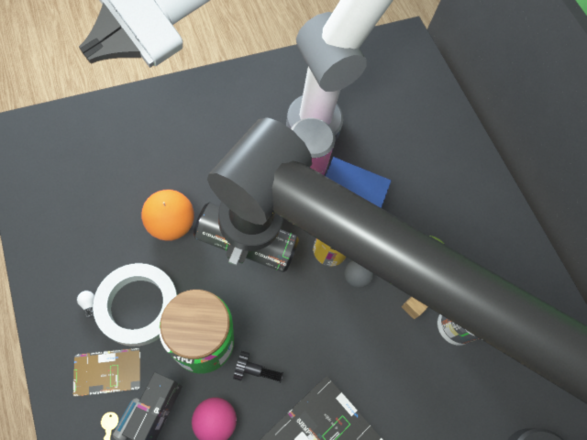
Estimate how far from the lens the cube at <414, 307> is. About 0.732 m
How far is the card at <106, 372> from me, looking through this camera? About 0.682 m
The card at <106, 372> and the jar at <197, 331>: distance? About 0.195 m
From the camera, how far is the point at <306, 96>? About 0.763 m
farther from camera: the point at <382, 280> or the jar at <197, 331>? The point at <382, 280>
From this vantage point, how far off is the point at <477, 247>? About 0.807 m
Estimate the true distance between the point at <107, 426> and the cube at <414, 307>. About 0.447 m
What is the depth value of the bolt at <254, 369>? About 0.676 m
